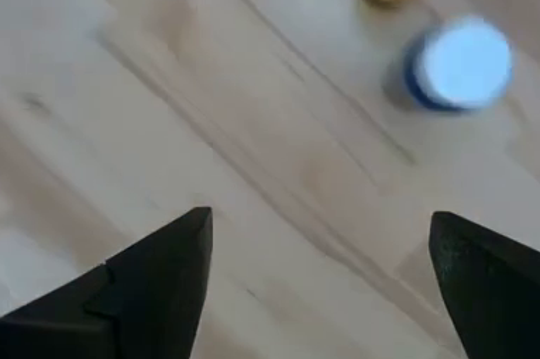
- The white cap near (464, 65) — how wide is it in reality? Use inches. Return JSON.
- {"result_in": 1}
